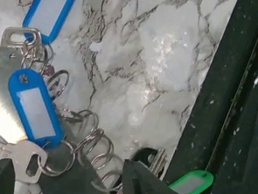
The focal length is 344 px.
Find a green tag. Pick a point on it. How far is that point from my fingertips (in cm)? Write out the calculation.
Where the fingertips would meet: at (67, 169), depth ≈ 14.9 cm
Green tag: at (191, 182), depth ≈ 21.9 cm
Forward = object depth - fingertip depth = 21.9 - 14.9 = 7.0 cm
Right of the fingertips ≈ 7.6 cm
Down from the fingertips ≈ 1.7 cm
Total distance = √(forward² + right² + down²) = √(7.0² + 7.6² + 1.7²) = 10.5 cm
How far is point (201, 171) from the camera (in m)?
0.22
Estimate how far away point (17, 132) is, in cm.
20.7
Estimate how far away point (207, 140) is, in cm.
22.3
